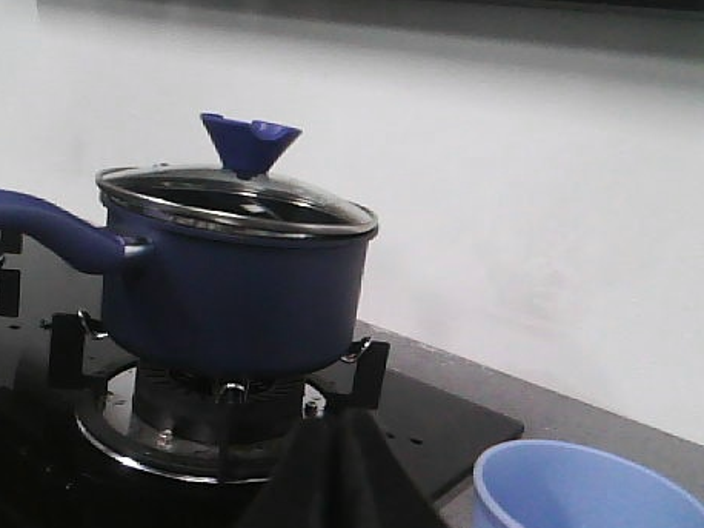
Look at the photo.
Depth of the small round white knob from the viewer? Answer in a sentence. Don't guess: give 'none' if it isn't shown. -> none
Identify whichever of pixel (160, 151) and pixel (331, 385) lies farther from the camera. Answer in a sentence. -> Pixel (160, 151) lies farther out.
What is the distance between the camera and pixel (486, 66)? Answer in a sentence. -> The camera is 637 millimetres from pixel (486, 66).
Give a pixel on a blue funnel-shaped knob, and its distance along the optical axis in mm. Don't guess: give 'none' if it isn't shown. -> (251, 140), 429 millimetres
